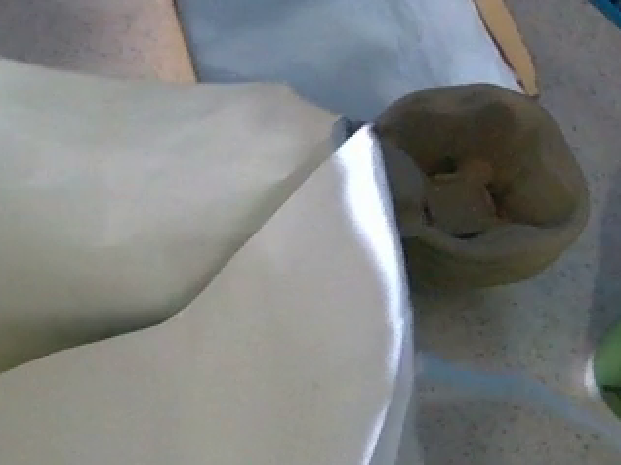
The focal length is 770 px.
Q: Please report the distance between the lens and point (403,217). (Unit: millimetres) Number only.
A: 385
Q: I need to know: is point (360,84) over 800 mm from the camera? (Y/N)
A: N
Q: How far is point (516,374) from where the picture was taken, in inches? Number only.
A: 17.3
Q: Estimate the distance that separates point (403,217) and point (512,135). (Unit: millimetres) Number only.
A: 96
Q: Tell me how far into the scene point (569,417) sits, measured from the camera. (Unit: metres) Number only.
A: 0.433
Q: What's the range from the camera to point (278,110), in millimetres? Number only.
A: 171
